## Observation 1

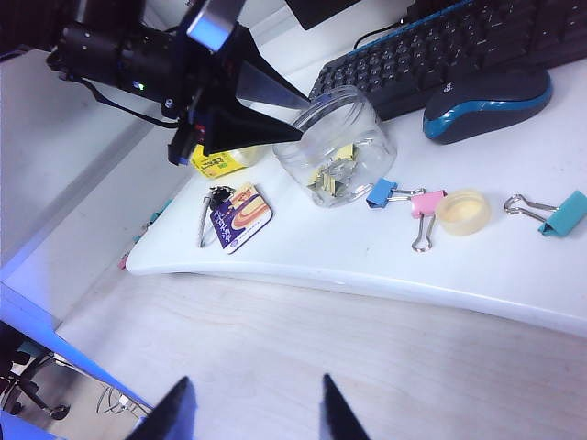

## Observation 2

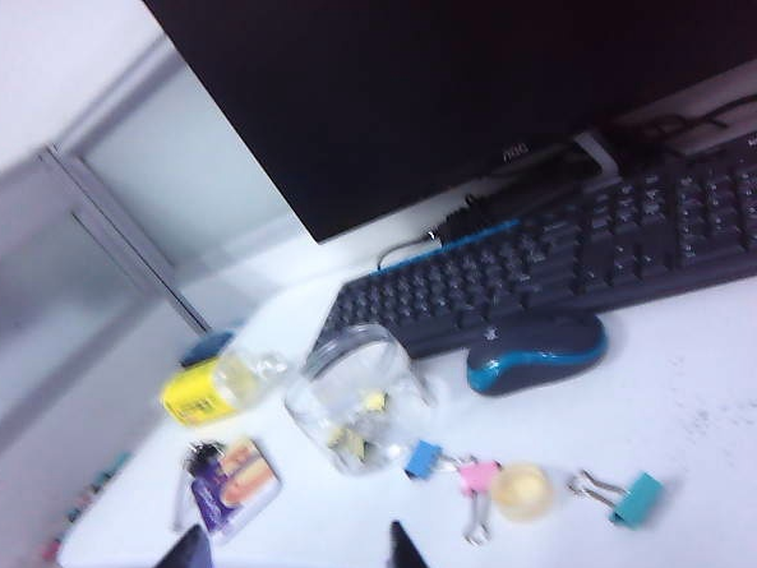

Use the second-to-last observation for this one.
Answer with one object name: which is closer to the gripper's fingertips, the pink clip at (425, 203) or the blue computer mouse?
the pink clip
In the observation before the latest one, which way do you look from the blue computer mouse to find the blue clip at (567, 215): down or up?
down
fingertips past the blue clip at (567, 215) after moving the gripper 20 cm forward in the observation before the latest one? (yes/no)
yes
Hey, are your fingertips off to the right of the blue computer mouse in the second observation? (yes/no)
no
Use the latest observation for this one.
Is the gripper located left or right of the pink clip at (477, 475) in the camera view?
left
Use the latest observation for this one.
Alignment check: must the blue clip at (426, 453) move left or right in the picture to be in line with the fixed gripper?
left
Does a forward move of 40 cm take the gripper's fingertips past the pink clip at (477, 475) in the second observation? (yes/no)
yes
